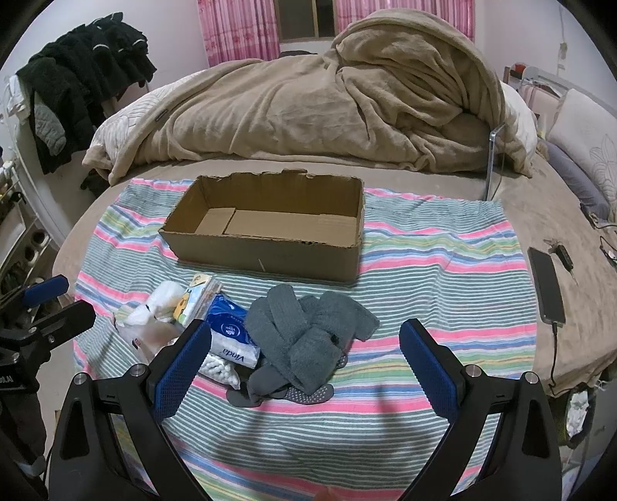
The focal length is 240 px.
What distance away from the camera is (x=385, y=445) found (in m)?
0.13

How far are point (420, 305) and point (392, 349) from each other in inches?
2.47

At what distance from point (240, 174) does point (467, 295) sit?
0.36 m

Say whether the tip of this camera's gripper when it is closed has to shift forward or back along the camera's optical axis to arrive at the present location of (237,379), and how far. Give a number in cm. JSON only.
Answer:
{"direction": "forward", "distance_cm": 5.3}

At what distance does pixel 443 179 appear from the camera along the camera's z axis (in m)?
0.47

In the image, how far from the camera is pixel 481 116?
1.308 feet

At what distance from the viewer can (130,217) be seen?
1.320ft

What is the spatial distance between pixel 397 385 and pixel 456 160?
0.53m

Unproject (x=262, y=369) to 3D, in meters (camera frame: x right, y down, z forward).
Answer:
(-0.038, 0.105, 0.192)

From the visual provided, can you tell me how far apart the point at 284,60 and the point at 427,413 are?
90.2 centimetres

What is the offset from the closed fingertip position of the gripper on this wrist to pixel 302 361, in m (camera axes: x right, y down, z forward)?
(-0.003, 0.054, 0.053)

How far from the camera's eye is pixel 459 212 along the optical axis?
0.35 metres

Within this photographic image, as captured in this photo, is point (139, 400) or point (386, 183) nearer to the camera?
point (139, 400)

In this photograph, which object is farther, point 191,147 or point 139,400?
point 191,147

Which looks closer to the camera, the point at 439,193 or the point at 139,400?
the point at 139,400

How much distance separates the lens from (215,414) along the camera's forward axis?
0.562 ft

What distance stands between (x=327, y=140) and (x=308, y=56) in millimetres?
414

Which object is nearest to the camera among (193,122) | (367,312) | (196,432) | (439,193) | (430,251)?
(196,432)

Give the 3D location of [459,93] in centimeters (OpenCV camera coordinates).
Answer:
(36.1, -36.9, 37.1)

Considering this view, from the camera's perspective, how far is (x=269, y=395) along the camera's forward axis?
195 millimetres

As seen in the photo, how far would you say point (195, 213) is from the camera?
350 millimetres

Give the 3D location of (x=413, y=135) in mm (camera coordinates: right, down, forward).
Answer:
(243, -262, 447)

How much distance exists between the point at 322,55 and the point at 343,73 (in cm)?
21.1

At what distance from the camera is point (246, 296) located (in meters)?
0.27

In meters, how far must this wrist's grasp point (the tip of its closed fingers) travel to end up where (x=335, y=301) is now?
0.10

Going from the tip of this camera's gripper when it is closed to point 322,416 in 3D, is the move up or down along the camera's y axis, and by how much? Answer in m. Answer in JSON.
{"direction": "down", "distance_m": 0.099}

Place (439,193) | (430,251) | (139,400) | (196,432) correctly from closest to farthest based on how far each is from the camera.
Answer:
1. (139,400)
2. (196,432)
3. (430,251)
4. (439,193)
